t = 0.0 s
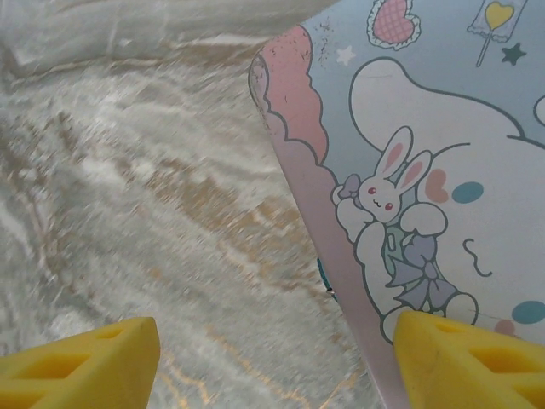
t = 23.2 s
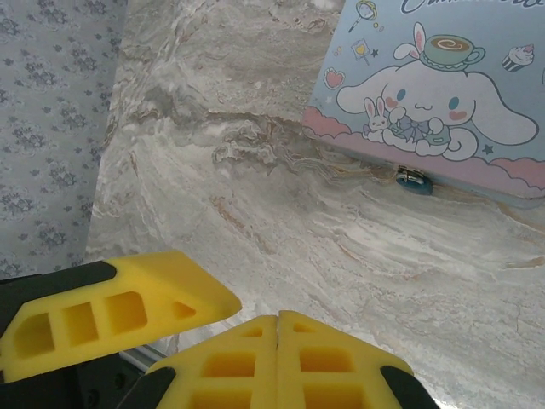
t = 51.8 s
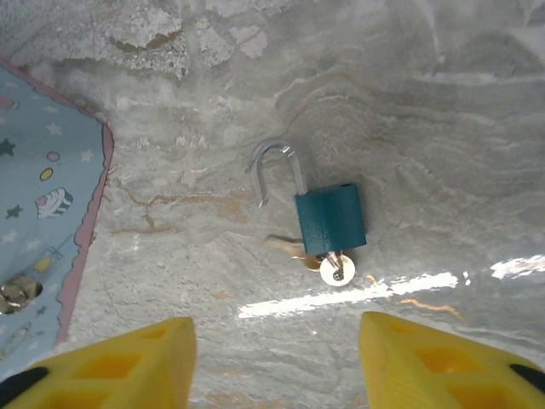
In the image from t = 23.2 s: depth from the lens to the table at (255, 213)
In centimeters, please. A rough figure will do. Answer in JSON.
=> {"answer_cm": 39}
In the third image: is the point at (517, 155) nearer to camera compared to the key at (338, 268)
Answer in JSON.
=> {"answer": true}
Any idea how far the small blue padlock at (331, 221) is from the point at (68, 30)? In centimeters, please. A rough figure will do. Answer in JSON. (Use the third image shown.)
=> {"answer_cm": 16}
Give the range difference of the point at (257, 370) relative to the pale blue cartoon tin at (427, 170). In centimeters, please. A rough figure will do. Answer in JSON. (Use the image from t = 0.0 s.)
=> {"answer_cm": 8}
